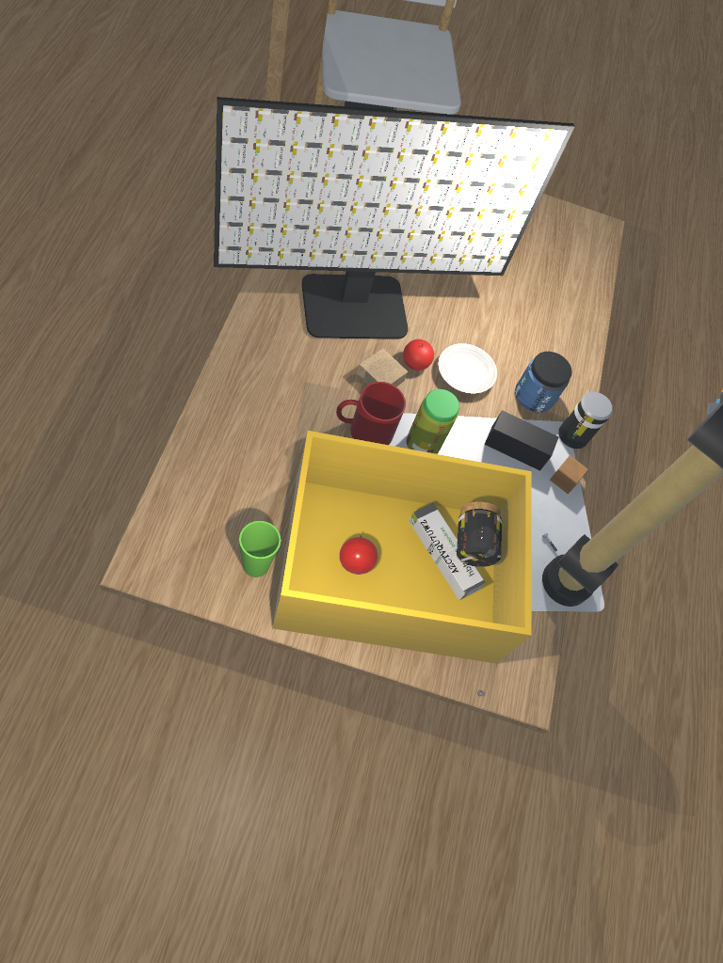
The distance between the lens and the mug at <379, 406> is 1.6 m.
The monitor at <373, 200> sits 1.5 m from the camera.
The distance between the lens and the jar at <433, 421> is 1.5 m.
The camera sees the spot at <604, 549> at a depth of 1.3 m.
